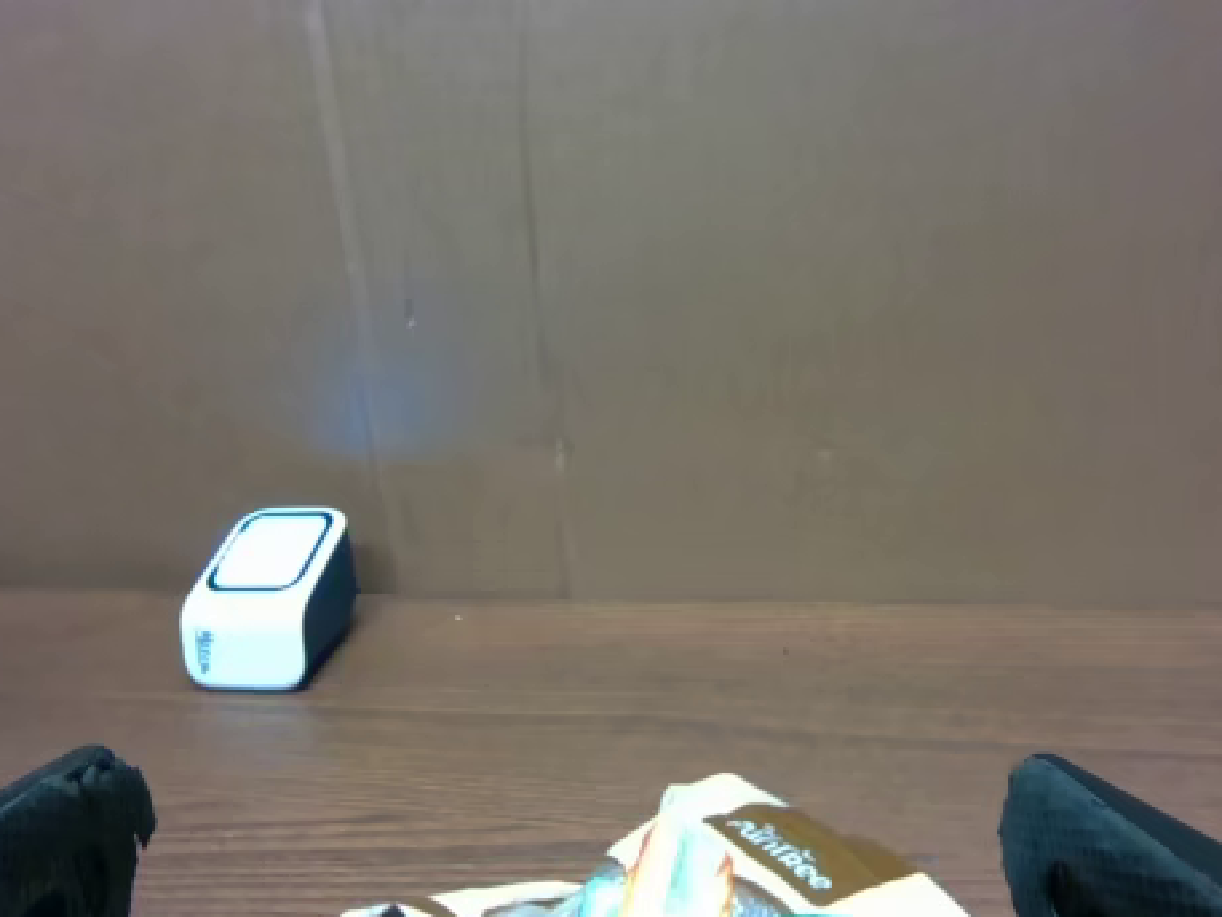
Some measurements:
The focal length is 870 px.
how wide would u say the white barcode scanner at column 266, row 613 is
1) 11.5 cm
2) 24.5 cm
Answer: 1
How far is the white barcode scanner at column 266, row 613 from me, looking through this camera?
1) 31.7 cm
2) 56.9 cm
Answer: 2
